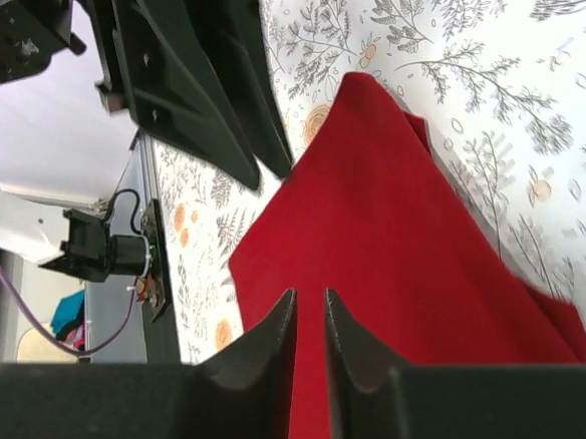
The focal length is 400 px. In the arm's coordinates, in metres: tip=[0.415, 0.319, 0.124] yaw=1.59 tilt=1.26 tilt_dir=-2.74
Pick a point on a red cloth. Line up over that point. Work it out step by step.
Red cloth: pixel (367, 223)
Where the gripper would land: (445, 305)
Error right in the image ≈ -0.051 m
Error up in the image ≈ 0.055 m
Image right, in the arm's axes = (cos(yaw), sin(yaw)) = (cos(1.59), sin(1.59)) = (-0.019, 1.000)
Image up, in the arm's axes = (-sin(yaw), cos(yaw)) = (-1.000, -0.019)
Move = error right * image right + error up * image up = -0.051 * (-0.019, 1.000) + 0.055 * (-1.000, -0.019) = (-0.054, -0.052) m
Target = tip + move = (0.415, 0.319) + (-0.054, -0.052) = (0.361, 0.267) m
Length of the move = sqrt((-0.054)^2 + (-0.052)^2) = 0.075 m
Already lined up (within 0.02 m)? 0.075 >= 0.02, so no
